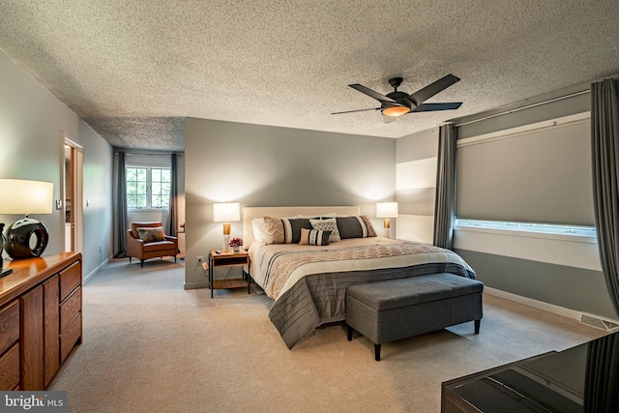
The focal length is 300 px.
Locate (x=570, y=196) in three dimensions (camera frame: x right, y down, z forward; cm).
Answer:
(297, -11, 345)

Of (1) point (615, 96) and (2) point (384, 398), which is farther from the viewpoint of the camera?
(1) point (615, 96)

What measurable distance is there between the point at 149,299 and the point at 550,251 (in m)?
5.08

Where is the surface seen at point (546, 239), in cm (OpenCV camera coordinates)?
(286, 40, 364)

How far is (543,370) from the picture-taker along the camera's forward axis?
1055 millimetres

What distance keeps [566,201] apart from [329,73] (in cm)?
307

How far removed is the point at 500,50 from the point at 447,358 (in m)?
2.64

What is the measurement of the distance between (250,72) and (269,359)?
2.66 m

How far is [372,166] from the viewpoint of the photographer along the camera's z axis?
19.3 feet

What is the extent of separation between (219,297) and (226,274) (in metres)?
0.61

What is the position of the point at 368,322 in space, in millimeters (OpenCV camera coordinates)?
(500, 993, 2588)

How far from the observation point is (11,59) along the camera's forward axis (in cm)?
267

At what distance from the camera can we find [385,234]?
5449 millimetres

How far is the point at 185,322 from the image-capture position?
10.8 ft

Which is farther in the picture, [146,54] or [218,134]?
[218,134]

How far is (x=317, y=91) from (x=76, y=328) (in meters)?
3.33

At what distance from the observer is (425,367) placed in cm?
240

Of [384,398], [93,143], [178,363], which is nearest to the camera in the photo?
[384,398]

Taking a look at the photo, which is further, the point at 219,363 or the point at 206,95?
the point at 206,95

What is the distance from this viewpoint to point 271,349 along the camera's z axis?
8.83 ft

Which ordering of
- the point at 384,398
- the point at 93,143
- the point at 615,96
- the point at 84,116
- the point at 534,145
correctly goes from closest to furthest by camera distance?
the point at 384,398
the point at 615,96
the point at 534,145
the point at 84,116
the point at 93,143

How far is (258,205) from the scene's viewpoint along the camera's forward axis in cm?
497

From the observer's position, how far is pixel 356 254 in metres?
3.24
